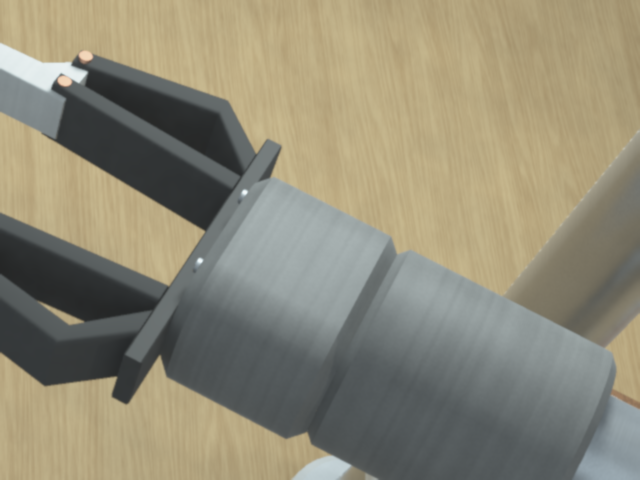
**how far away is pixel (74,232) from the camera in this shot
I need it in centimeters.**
approx. 92.5 cm

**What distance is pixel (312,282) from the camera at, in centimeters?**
approx. 49.8 cm

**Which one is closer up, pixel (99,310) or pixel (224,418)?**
pixel (99,310)

